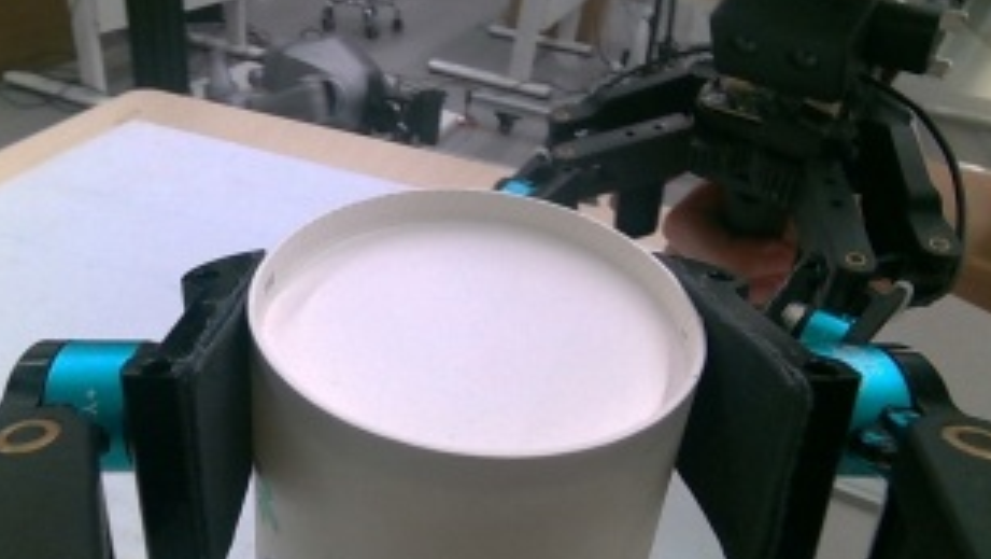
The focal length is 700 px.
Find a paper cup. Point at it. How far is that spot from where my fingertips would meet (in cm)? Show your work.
Where the fingertips would meet: pixel (453, 343), depth ≈ 11.4 cm
Paper cup: pixel (476, 334), depth ≈ 9.1 cm
Forward = object depth − fingertip depth = 9.1 − 11.4 = -2.3 cm
Right of the fingertips ≈ 0.1 cm
Down from the fingertips ≈ -0.3 cm
Distance = √(forward² + right² + down²) = √((-2.3)² + 0.1² + (-0.3)²) = 2.3 cm
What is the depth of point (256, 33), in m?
2.926
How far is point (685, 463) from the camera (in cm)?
9.4
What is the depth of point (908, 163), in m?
0.206
